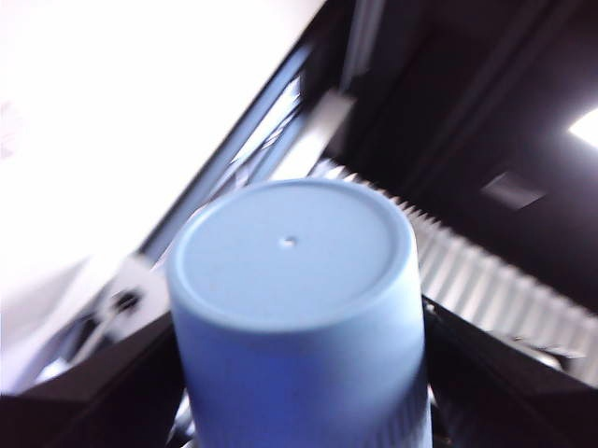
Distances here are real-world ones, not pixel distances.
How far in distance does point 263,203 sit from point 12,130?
886mm

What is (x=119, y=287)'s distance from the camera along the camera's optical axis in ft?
3.91

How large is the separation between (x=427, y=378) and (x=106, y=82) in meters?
1.01

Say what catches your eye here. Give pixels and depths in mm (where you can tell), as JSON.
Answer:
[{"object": "held blue cup", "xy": [299, 308], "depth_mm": 81}, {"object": "bright ceiling light", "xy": [587, 125]}]

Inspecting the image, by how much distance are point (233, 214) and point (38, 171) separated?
37.85 inches

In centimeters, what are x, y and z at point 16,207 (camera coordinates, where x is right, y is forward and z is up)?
(-60.2, 88.7, 3.5)

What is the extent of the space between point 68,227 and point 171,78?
0.46 meters

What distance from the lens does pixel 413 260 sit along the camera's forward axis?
0.298ft

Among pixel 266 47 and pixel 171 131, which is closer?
pixel 171 131

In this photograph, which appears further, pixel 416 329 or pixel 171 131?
pixel 171 131

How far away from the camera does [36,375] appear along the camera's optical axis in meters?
1.28

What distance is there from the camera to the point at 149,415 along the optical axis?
9.8 cm

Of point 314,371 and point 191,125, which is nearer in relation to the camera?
point 314,371

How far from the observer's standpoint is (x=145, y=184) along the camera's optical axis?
122.5cm

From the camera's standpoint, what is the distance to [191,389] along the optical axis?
9.7cm

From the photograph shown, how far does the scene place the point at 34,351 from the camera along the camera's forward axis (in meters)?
1.21

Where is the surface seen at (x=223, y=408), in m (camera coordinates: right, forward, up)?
(-0.017, 0.088, -0.038)

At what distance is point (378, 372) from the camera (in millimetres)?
86
